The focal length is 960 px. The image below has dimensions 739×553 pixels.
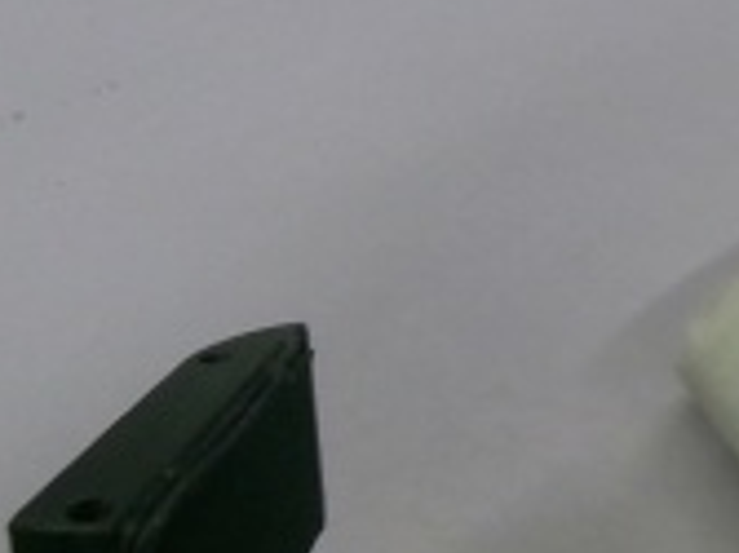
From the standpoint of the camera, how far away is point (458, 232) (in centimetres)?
16.8

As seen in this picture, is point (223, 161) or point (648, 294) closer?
point (648, 294)

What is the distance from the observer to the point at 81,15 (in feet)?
0.718

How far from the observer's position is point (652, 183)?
0.549 ft

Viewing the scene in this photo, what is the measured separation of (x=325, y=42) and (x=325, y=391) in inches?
3.21

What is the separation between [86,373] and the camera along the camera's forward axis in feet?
0.539

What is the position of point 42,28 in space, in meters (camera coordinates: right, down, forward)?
(-0.065, -0.051, 0.218)

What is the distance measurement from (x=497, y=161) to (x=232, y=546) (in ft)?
0.359

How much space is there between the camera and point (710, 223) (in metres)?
0.160

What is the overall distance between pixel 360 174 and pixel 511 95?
0.033 metres

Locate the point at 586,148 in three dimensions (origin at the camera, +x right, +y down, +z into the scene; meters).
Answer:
(0.040, -0.024, 0.175)

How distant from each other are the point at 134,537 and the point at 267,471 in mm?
21

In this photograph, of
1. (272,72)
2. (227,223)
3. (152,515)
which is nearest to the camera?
(152,515)

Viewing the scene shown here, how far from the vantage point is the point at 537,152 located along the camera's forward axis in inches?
6.93

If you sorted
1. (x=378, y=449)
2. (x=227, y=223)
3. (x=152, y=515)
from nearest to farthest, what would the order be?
(x=152, y=515), (x=378, y=449), (x=227, y=223)

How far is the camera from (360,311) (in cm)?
16.2

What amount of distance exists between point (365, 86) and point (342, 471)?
82 mm

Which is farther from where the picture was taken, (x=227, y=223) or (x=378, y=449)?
(x=227, y=223)

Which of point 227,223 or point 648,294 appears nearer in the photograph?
point 648,294

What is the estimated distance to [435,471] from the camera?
0.467 ft

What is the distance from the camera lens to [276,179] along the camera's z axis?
183 mm

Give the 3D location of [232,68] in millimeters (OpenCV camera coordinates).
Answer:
(-26, -41, 202)

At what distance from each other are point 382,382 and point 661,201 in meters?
0.059
